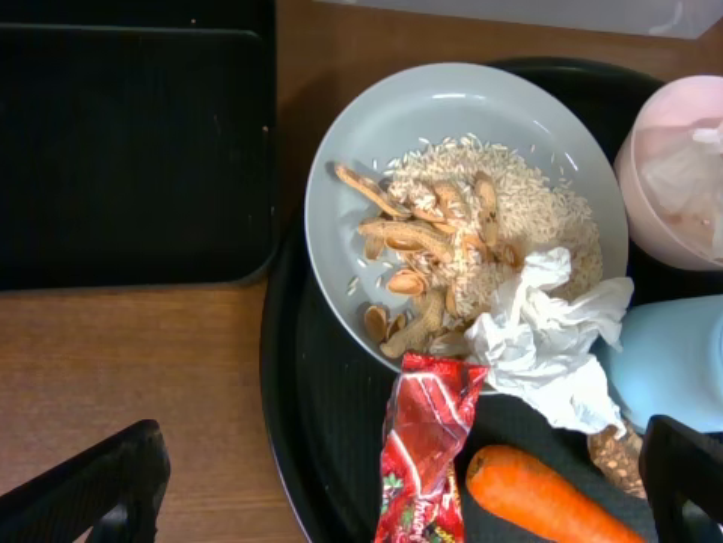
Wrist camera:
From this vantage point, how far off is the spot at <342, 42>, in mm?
320 mm

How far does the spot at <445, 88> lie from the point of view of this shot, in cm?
28.0 cm

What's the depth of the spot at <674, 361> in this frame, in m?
0.211 m

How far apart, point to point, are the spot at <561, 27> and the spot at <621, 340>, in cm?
23.0 cm

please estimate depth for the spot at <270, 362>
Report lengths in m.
0.247 m

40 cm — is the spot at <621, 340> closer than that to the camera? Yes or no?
Yes

